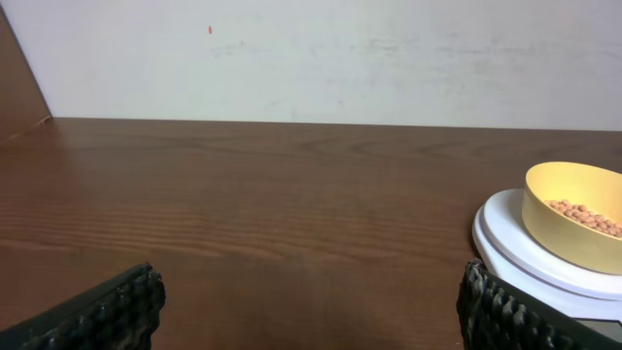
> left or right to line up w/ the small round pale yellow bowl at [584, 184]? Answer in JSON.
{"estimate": "right"}
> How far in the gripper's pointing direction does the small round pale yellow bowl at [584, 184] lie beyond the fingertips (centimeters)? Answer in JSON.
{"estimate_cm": 21.0}
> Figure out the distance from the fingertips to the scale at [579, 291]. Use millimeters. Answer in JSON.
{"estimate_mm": 278}
